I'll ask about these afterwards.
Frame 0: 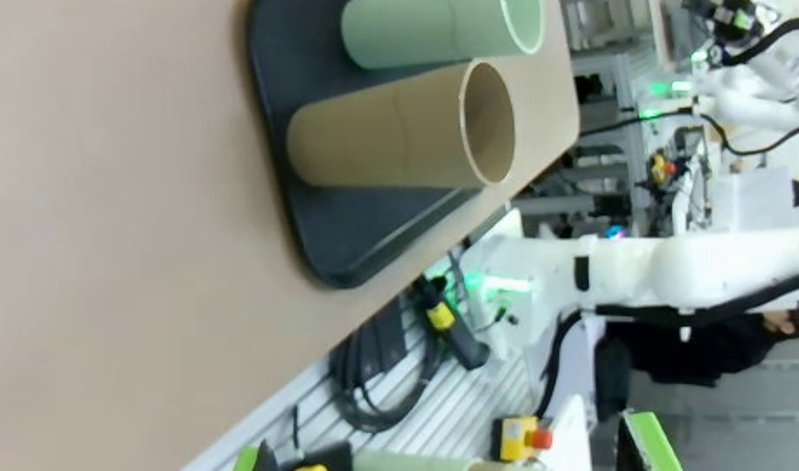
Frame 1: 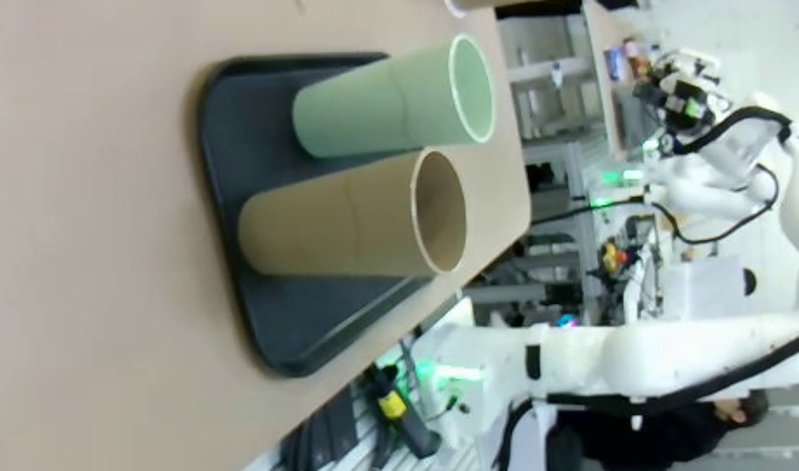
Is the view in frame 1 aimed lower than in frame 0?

no

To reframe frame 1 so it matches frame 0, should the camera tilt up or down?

down

